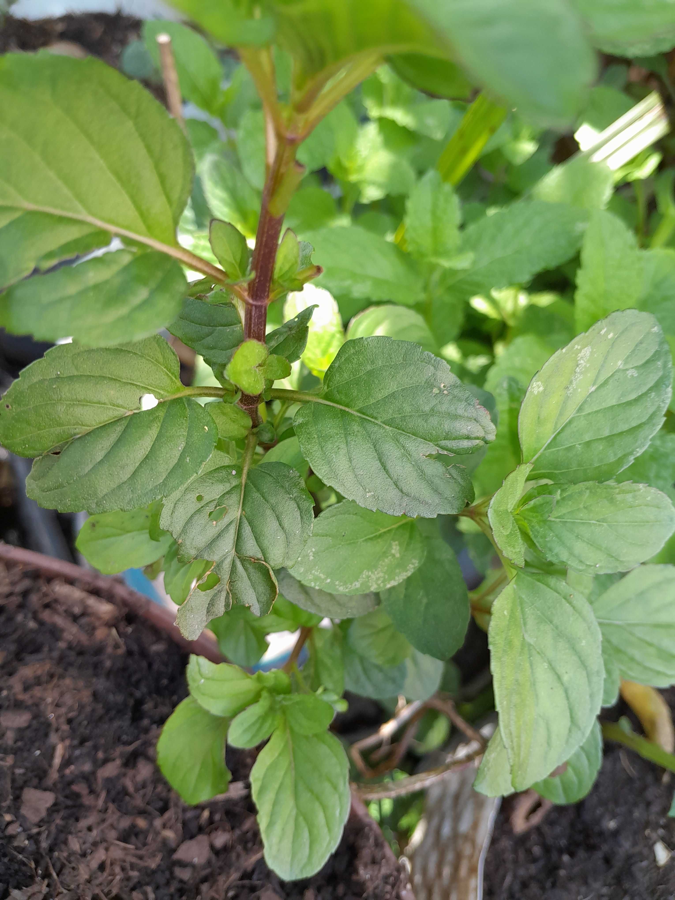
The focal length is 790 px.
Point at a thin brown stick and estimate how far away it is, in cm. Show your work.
Pixel: (416, 779)
Edges: (361, 798), (481, 755)
Size in the image = √((481 - 361)² + (798 - 755)²) = 127 px
Actual size ≈ 4.5 cm
Depth = focal length · actual size / size in the image = 790 · 4.5 / 127 = 28.0 cm
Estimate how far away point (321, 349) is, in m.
0.219
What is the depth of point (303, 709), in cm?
22.2
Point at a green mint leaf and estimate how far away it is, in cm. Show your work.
Pixel: (543, 672)
Edges: (539, 780), (544, 575)
Size in the image = √((544 - 539)² + (780 - 575)²) = 205 px
Actual size ≈ 4.7 cm
Depth = focal length · actual size / size in the image = 790 · 4.7 / 205 = 18.1 cm
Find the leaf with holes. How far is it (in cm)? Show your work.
Pixel: (238, 535)
Edges: (187, 635), (275, 463)
Size in the image = √((275 - 187)² + (635 - 463)²) = 193 px
Actual size ≈ 4.3 cm
Depth = focal length · actual size / size in the image = 790 · 4.3 / 193 = 17.6 cm
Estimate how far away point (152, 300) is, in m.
0.142
